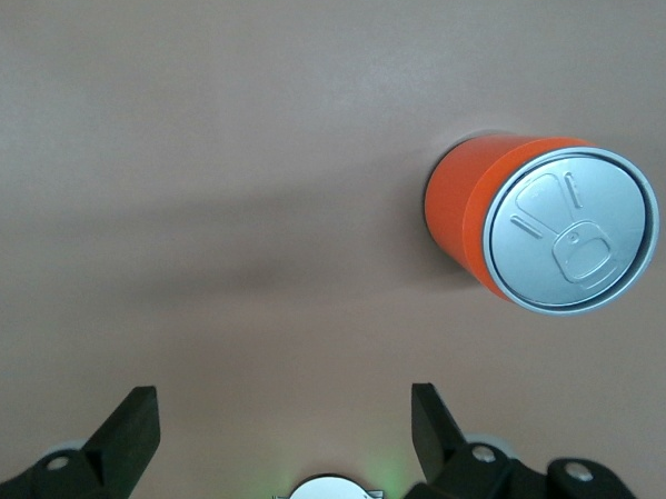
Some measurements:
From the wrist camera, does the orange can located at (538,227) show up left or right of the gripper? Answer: right
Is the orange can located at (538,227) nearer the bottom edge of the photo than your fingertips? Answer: no
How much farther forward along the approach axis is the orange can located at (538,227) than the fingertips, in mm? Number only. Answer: 243
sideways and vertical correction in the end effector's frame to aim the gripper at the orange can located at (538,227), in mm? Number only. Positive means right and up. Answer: 224, 38
